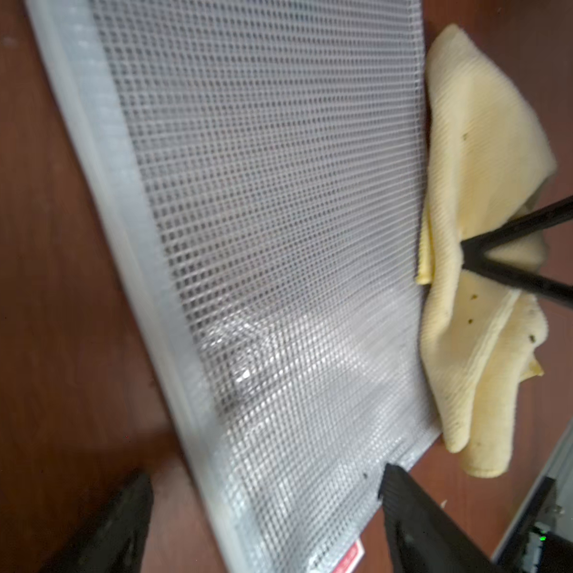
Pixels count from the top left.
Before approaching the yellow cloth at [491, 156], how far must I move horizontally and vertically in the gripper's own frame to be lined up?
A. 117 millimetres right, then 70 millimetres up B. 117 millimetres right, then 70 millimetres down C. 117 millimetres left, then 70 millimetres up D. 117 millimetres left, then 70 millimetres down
A
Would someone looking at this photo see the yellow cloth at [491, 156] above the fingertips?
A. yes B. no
A
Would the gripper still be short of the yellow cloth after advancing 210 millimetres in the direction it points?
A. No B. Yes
A
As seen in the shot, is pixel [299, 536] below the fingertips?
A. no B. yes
B
